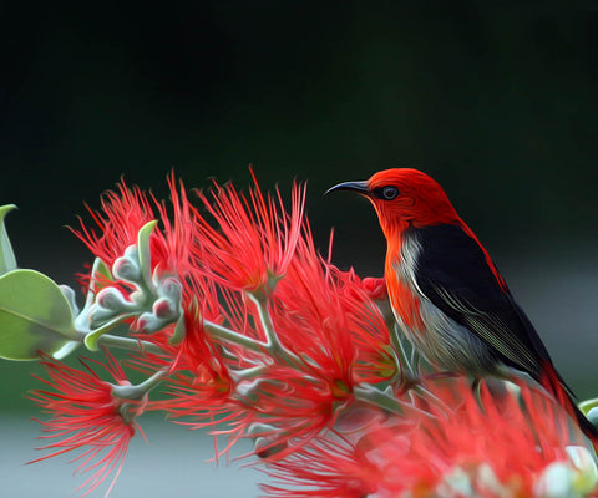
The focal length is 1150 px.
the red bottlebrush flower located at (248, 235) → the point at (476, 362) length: 8.4 cm
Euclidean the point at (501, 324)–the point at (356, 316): 4.7 cm
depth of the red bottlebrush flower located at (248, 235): 32.7 cm
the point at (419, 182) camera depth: 35.8 cm
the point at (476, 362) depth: 35.5 cm
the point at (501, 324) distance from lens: 34.7 cm
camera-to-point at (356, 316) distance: 36.8 cm
